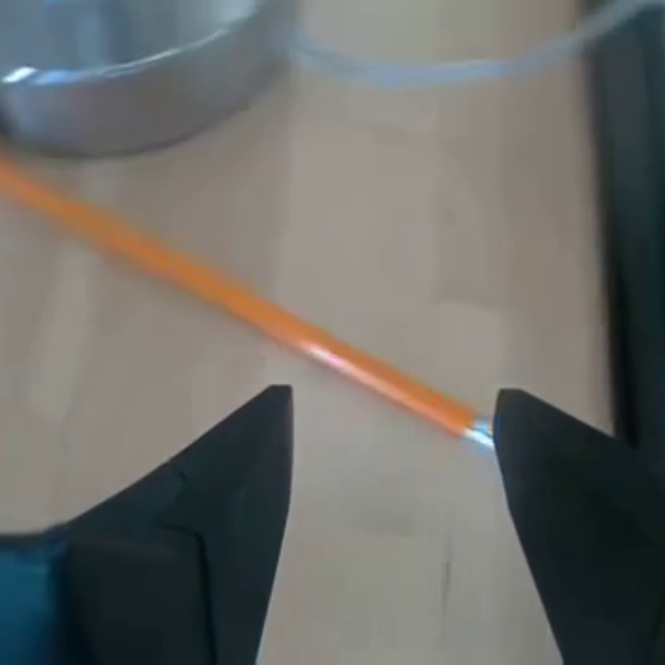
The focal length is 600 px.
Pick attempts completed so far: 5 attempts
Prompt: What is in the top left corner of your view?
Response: a round, shiny metallic object

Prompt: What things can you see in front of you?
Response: orange stick with silver tip, round metallic object, pale cable, black object

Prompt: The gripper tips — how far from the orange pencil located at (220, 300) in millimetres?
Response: ~77 mm

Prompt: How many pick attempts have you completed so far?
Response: 5 attempts

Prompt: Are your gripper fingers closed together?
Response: No, your gripper fingers are apart.

